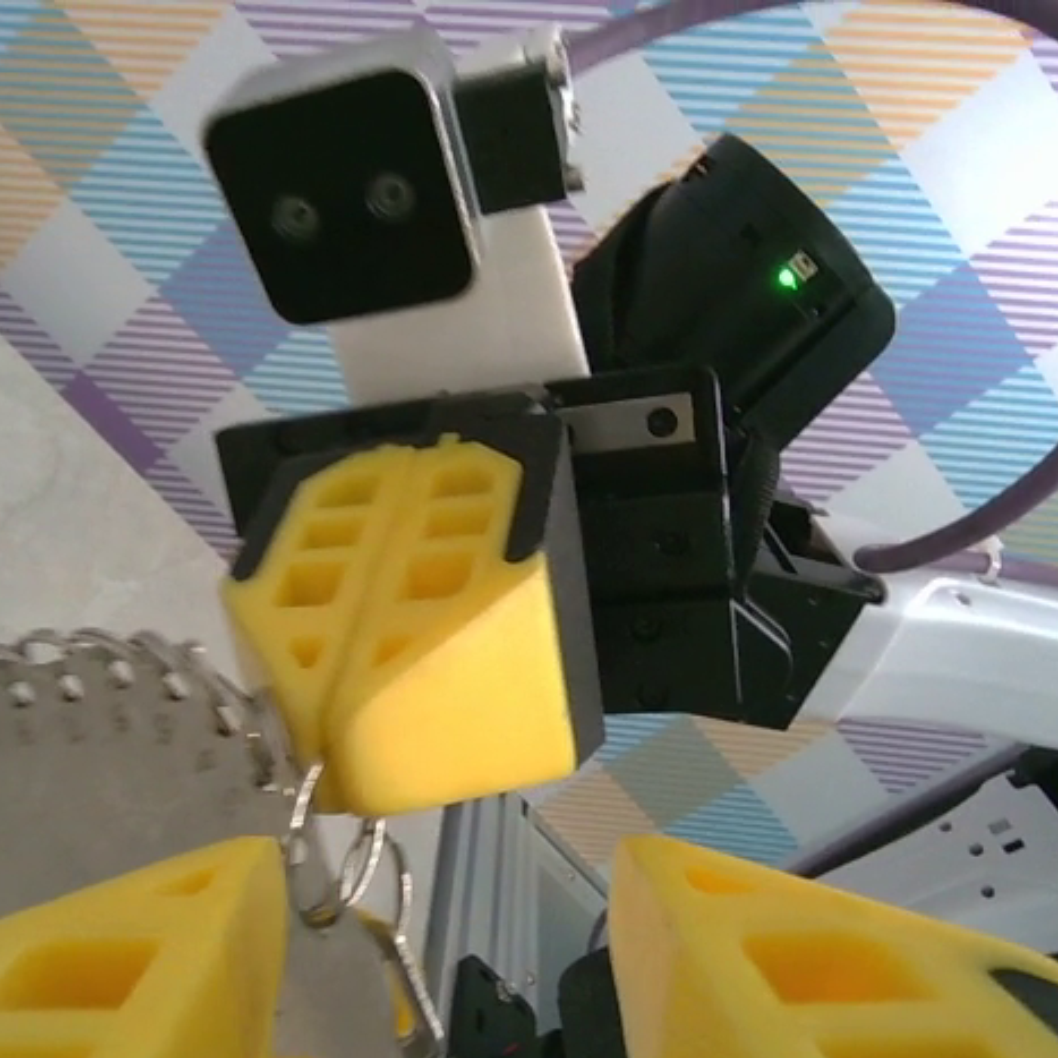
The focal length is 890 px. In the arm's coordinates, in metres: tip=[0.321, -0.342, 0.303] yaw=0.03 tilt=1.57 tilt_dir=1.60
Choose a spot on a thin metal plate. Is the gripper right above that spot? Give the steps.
Thin metal plate: pixel (57, 794)
Spot straight below the gripper: below the image
Offset right in the image ≈ -0.028 m
Offset up in the image ≈ 0.028 m
Image right, in the arm's axes = (cos(yaw), sin(yaw)) = (cos(0.03), sin(0.03)) = (1.000, 0.030)
Image up, in the arm's axes = (-sin(yaw), cos(yaw)) = (-0.030, 1.000)
Move = offset right × image right + offset up × image up = -0.028 × (1.000, 0.030) + 0.028 × (-0.030, 1.000) = (-0.029, 0.027) m
New position = tip + move = (0.321, -0.342) + (-0.029, 0.027) = (0.292, -0.315) m
Length of the move = √((-0.029)² + 0.027²) = 0.040 m
Lined up (within 0.02 m)? 0.040 ≥ 0.02, so no
